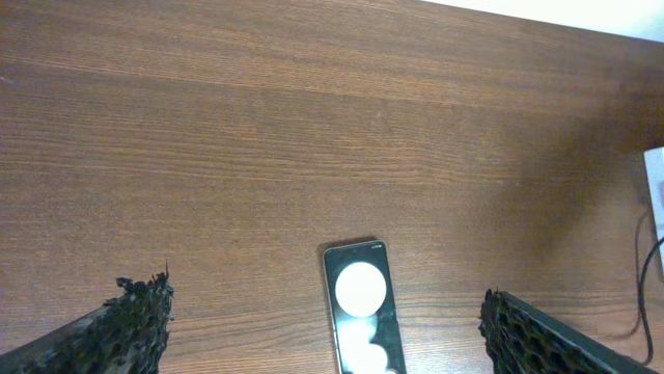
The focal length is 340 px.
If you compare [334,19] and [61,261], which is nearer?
[61,261]

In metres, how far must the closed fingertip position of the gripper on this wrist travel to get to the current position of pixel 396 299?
0.305

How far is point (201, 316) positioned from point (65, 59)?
11.41 inches

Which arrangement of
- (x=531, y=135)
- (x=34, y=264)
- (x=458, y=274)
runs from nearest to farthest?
(x=34, y=264)
(x=458, y=274)
(x=531, y=135)

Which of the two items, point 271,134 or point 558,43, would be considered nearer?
point 271,134

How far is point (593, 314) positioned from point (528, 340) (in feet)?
1.597

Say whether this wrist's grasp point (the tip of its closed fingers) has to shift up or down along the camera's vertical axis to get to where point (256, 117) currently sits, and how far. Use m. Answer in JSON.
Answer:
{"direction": "up", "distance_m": 0.111}

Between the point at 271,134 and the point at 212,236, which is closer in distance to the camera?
the point at 212,236

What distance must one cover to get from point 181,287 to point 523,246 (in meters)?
0.407

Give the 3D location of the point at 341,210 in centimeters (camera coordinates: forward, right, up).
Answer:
(37.9, 1.0, -2.6)

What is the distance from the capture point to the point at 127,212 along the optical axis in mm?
325

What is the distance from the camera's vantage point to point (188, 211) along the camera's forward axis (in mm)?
339

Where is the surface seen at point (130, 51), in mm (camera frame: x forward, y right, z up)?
(351, -213, 143)

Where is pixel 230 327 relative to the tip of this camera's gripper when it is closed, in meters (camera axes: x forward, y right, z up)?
(0.235, -0.099, -0.104)

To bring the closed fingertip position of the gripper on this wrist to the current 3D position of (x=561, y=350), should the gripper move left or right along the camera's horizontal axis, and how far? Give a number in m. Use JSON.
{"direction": "right", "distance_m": 0.048}

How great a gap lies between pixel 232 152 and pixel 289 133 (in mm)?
66

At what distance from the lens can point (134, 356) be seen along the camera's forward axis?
0.081m

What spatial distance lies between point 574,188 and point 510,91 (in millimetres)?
163

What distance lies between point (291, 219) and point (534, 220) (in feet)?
1.058

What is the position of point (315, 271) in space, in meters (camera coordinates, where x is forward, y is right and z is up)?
(0.360, -0.018, -0.090)

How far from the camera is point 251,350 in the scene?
0.331 m

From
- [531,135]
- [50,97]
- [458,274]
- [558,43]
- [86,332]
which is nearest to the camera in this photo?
[86,332]

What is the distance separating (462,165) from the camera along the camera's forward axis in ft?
1.409

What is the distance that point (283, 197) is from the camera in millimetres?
365

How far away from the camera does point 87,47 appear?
34.1 cm

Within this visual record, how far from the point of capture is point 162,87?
353mm

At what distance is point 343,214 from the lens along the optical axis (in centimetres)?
37.9
